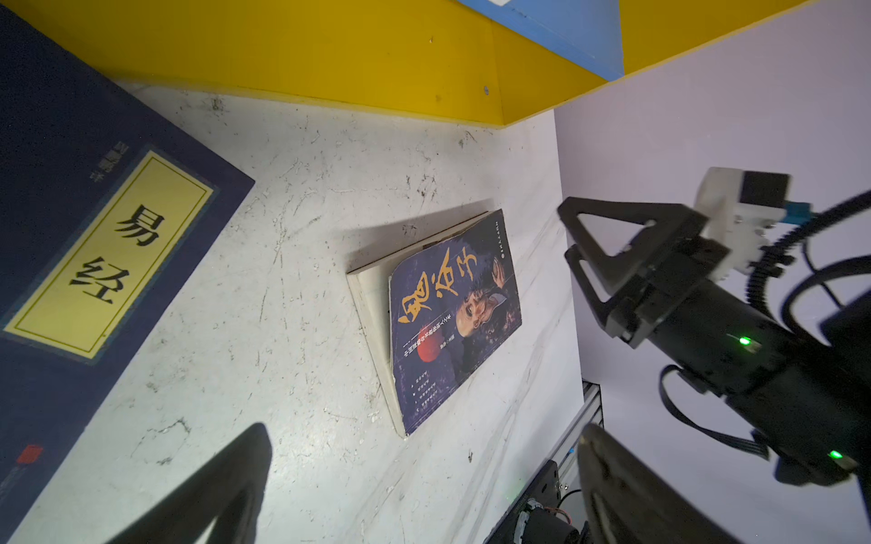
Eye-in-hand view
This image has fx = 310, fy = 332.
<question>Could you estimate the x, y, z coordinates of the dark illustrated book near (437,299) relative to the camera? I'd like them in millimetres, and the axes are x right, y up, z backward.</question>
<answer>[9, -28, -298]</answer>
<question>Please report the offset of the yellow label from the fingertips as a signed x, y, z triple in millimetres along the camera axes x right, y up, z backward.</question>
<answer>[-164, 31, -48]</answer>
